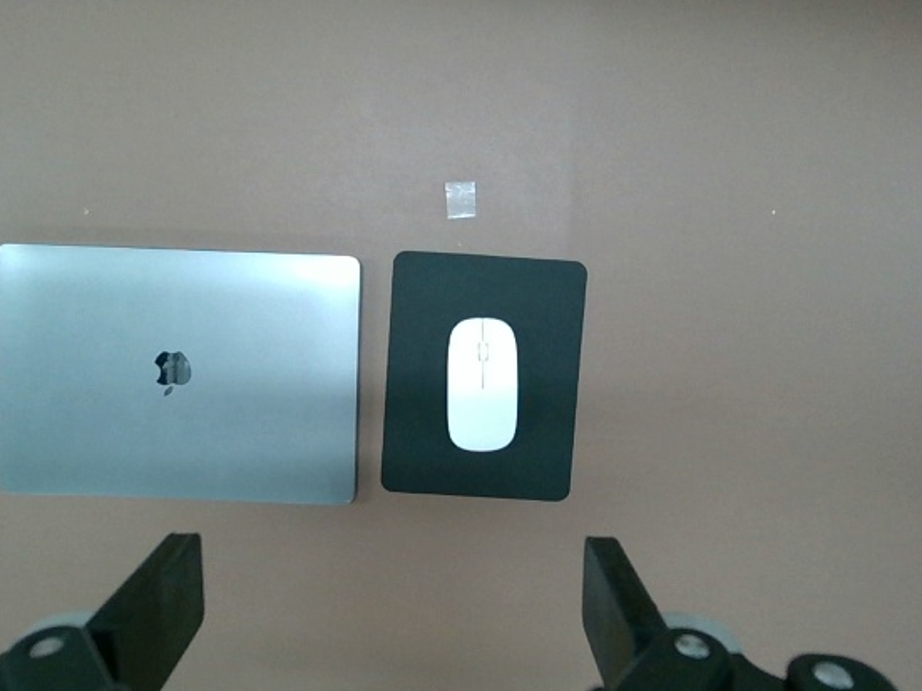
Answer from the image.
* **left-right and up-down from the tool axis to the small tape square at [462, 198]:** right 0.032 metres / up 0.119 metres
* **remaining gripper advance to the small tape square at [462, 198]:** 0.385 metres
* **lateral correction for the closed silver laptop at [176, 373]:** left 0.203 metres
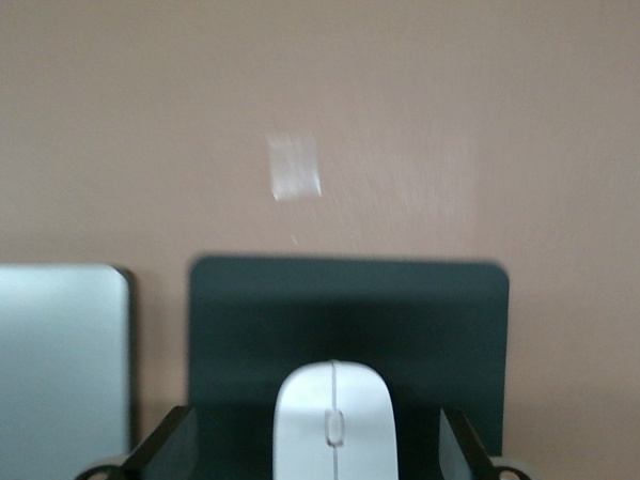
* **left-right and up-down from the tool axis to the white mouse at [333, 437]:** right 0.005 metres / down 0.021 metres
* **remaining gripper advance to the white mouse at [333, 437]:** 0.023 metres
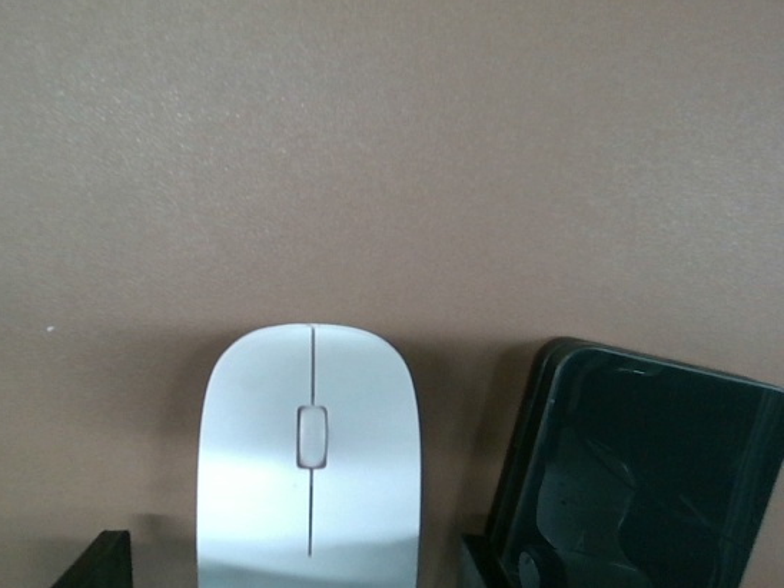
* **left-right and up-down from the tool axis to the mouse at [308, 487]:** right 0.005 metres / up 0.025 metres
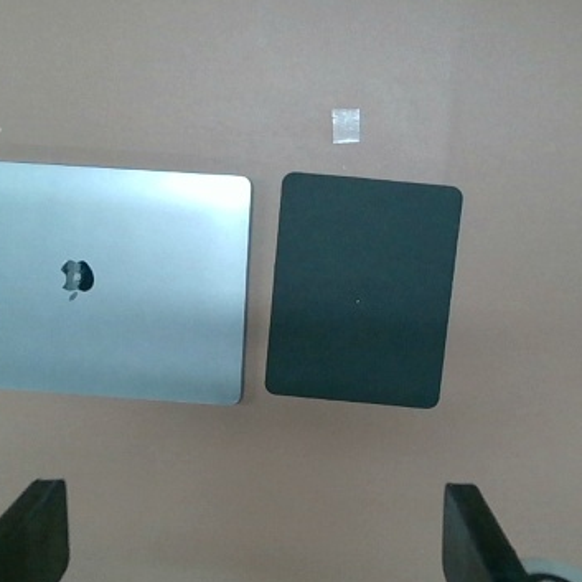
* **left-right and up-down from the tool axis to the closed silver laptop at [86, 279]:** left 0.180 metres / up 0.005 metres
